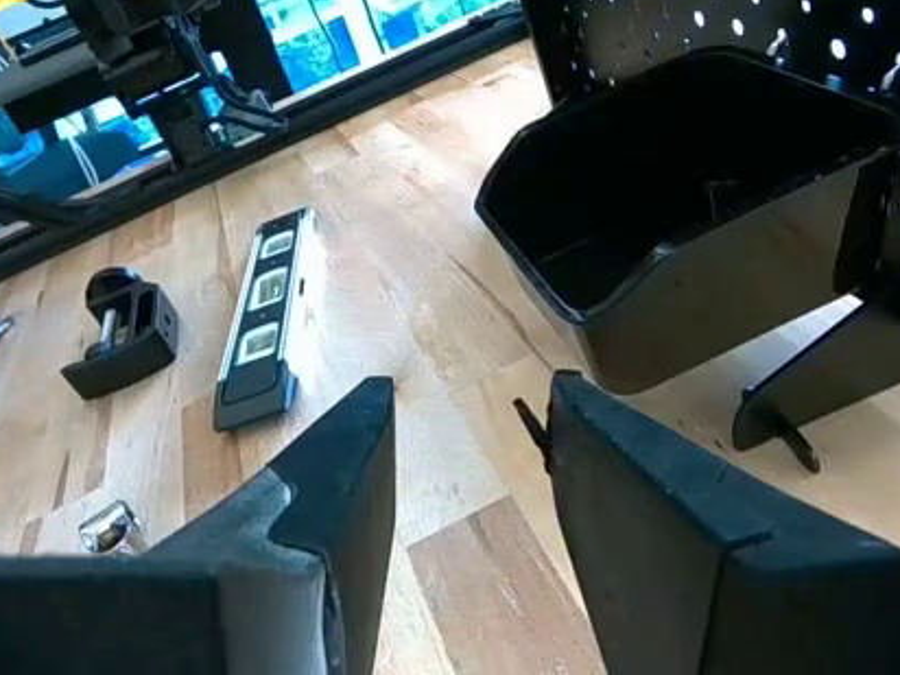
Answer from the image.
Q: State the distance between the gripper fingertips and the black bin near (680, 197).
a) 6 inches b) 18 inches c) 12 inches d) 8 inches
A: d
